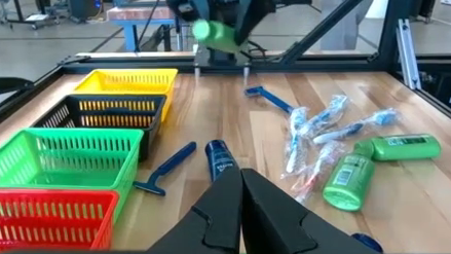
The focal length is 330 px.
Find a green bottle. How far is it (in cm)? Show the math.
Pixel: (212, 33)
Opposite edges: (193, 29), (233, 40)
Apparent size = sqrt((233 - 193)^2 + (40 - 29)^2) = 41 px
Actual size ≈ 5.1 cm
Distance = focal length * actual size / apparent size = 330 * 5.1 / 41 = 41.0 cm
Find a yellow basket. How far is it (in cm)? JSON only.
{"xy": [107, 81], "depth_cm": 61.4}
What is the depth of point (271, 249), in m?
0.070
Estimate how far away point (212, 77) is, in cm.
73.1
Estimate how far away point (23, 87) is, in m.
0.631
